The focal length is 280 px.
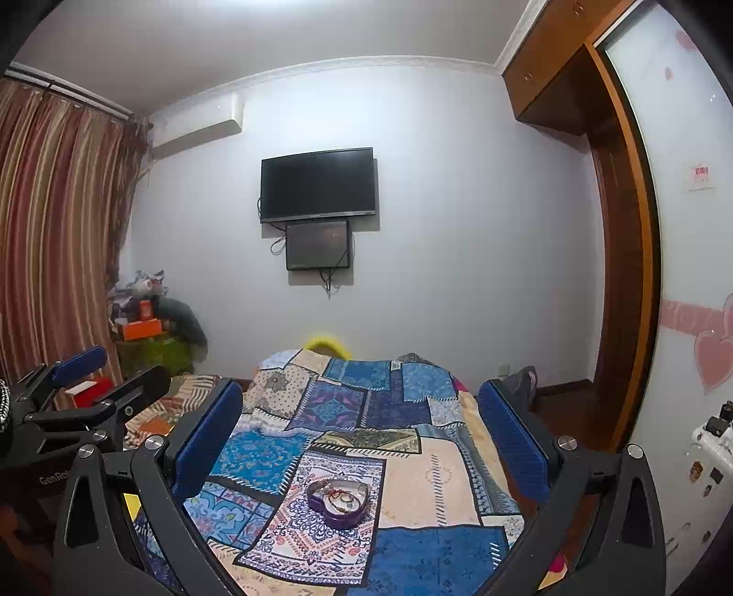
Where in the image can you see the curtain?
[55,239]

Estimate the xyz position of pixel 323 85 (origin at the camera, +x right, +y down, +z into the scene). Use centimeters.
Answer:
(-24.2, -157.4, 159.3)

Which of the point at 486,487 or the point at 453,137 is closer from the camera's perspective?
the point at 486,487

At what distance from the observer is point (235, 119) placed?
62.10 inches

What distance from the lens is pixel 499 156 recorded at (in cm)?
155.6

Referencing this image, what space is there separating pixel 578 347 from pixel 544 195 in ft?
3.83

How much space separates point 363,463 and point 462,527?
24.7 cm

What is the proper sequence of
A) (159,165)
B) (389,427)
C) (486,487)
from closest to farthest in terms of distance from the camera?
1. (486,487)
2. (389,427)
3. (159,165)

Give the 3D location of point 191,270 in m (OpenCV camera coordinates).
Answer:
(-1.222, -0.238, 1.830)

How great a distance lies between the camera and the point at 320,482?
41.0 cm

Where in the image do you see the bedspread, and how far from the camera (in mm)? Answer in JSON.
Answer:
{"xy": [412, 463], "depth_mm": 507}

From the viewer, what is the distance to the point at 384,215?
1680 mm

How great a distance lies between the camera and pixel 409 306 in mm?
1736

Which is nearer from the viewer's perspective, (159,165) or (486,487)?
(486,487)

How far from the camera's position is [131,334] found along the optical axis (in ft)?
4.41

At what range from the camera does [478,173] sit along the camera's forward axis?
1.59 meters

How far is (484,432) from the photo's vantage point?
2.450 feet

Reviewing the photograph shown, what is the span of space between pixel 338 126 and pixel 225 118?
832 mm

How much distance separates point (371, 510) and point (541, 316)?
1821 millimetres
